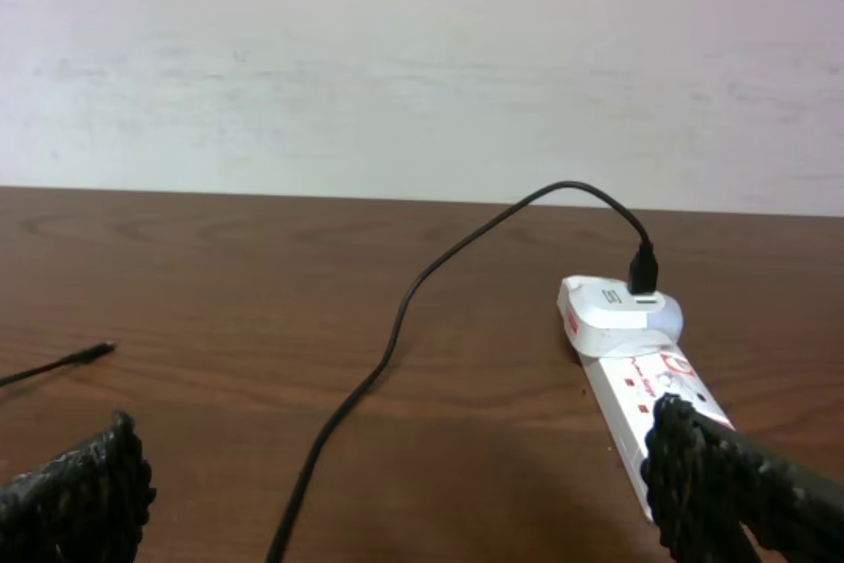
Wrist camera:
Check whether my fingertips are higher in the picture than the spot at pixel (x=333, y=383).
no
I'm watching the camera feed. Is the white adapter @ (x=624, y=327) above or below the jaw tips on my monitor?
above
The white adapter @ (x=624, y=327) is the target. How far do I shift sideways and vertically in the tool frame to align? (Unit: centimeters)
right by 15.2, down by 9.1
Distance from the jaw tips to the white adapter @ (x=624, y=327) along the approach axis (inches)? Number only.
8.3
